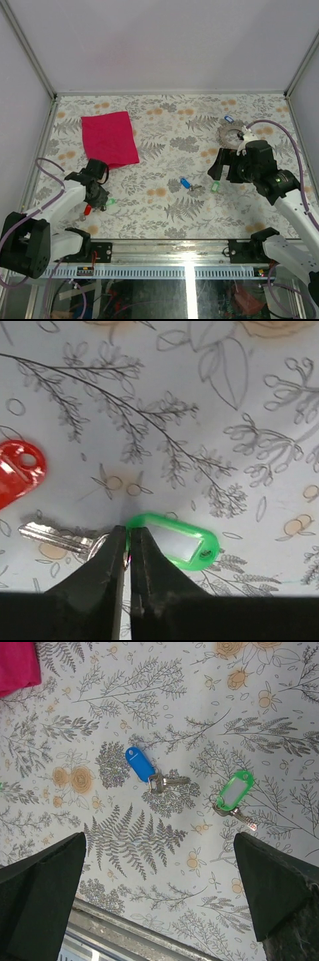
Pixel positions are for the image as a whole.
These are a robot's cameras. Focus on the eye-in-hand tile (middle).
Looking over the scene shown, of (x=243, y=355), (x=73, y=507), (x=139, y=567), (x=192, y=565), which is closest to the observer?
(x=139, y=567)

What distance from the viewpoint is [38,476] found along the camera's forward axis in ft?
0.427

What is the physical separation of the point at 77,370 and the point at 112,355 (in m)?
0.013

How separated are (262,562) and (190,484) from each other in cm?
6.5

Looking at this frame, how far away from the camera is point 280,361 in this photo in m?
0.122

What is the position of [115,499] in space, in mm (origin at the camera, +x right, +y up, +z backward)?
(-19, -8, -142)

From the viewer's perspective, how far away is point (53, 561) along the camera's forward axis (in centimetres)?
15.6

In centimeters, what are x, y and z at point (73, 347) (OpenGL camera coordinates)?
(-2.8, 4.4, -10.9)

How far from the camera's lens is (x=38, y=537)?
0.147m

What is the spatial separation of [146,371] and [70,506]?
64 millimetres

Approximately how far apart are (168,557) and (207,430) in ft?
0.215

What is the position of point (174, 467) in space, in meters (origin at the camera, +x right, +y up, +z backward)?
(0.006, 0.005, -0.138)

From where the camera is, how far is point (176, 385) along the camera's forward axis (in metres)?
0.121

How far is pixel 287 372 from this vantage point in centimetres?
12.4

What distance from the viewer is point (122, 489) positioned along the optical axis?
140mm

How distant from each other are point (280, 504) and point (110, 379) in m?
0.094

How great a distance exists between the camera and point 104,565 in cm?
9.4

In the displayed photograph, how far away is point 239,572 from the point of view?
177mm

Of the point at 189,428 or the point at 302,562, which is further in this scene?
the point at 302,562

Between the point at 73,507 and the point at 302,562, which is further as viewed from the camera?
the point at 302,562

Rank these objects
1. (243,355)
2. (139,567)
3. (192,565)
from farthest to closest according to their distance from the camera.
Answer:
(192,565)
(243,355)
(139,567)

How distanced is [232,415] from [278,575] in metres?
0.098
